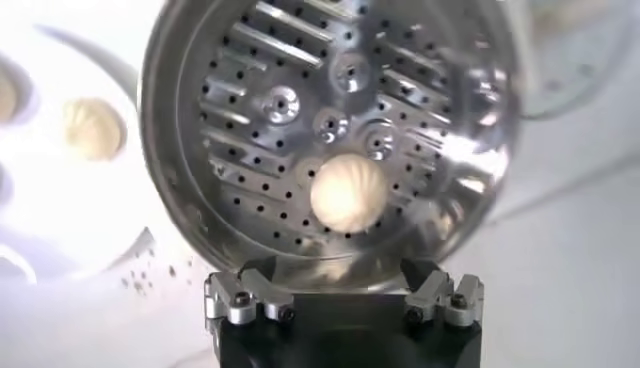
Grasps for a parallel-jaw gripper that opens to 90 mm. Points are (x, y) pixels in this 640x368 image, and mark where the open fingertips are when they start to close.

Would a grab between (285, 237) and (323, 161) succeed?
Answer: No

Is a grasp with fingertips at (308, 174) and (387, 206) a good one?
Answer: Yes

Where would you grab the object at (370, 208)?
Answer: [[327, 230], [372, 154]]

